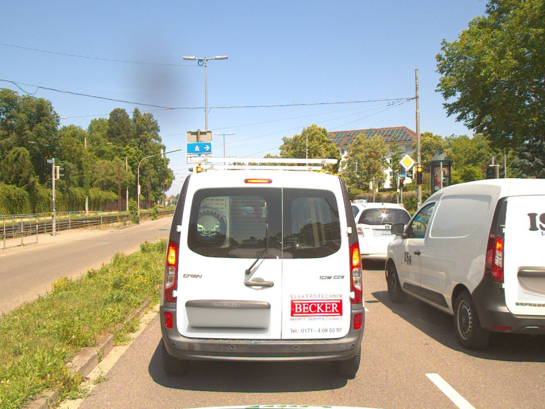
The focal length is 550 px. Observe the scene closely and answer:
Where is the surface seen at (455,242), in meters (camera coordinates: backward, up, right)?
(-6.45, -0.42, 2.13)

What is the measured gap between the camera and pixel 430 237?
24.2 feet

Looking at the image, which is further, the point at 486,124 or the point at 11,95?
the point at 11,95

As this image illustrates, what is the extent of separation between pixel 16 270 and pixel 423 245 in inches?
378

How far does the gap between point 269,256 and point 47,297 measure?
4.96 m

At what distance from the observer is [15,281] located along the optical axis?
1087cm

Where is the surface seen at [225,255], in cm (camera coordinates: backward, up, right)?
(-443, -39, -38)

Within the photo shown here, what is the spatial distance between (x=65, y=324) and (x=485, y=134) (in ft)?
168

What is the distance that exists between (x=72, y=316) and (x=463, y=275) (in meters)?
4.42

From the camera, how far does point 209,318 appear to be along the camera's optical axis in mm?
4278

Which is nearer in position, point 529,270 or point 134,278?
point 529,270

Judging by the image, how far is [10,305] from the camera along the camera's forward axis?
27.0 ft

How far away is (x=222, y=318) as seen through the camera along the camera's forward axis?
4.26 metres

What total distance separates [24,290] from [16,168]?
161 ft

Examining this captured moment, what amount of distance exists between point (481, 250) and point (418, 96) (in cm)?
3706

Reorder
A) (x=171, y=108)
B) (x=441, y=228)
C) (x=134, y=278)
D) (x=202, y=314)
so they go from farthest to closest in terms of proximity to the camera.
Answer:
(x=171, y=108) > (x=134, y=278) > (x=441, y=228) > (x=202, y=314)

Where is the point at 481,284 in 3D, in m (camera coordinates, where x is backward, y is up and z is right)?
(-5.72, -0.79, 2.15)

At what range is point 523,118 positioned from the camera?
146 feet

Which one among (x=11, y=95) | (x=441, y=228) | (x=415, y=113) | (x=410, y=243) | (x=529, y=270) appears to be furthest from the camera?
(x=11, y=95)

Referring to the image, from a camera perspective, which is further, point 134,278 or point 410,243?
point 134,278

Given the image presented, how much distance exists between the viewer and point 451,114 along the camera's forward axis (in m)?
46.3

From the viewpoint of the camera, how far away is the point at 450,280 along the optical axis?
6.55 m

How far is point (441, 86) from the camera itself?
40737 mm
